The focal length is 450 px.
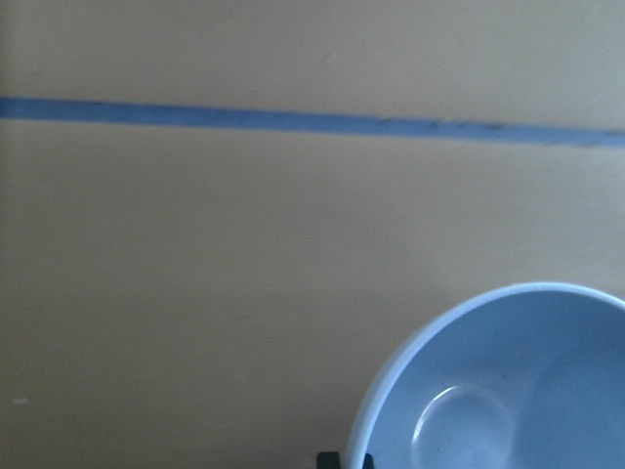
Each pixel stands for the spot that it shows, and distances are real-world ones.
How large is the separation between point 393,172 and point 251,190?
0.247ft

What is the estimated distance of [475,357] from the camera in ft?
0.63

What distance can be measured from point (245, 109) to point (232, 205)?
50 millimetres

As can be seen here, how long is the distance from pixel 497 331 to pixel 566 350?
31 mm

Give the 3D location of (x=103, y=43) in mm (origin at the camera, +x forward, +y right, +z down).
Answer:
(219, -102, -94)

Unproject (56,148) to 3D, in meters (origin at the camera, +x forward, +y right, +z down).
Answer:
(0.212, -0.120, -0.042)

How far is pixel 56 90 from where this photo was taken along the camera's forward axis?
214 mm

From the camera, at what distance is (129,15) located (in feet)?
0.73

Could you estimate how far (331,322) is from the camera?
229 millimetres

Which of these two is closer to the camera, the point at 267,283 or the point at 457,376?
the point at 457,376

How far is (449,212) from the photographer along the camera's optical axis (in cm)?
24.5

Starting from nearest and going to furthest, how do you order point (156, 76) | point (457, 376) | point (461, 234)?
point (457, 376)
point (156, 76)
point (461, 234)

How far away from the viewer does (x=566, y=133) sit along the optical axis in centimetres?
26.4

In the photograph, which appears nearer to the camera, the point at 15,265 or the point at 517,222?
the point at 15,265

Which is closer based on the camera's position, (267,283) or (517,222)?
(267,283)

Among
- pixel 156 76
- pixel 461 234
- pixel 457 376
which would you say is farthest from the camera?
pixel 461 234

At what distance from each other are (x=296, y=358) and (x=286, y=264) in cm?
4.6

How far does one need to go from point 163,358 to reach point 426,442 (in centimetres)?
12.4

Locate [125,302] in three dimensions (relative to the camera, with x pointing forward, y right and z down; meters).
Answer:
(0.212, -0.087, 0.030)

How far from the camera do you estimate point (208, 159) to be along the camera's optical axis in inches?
8.84

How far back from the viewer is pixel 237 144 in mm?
228

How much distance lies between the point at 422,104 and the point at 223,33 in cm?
11.1

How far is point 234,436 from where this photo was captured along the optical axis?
0.22m
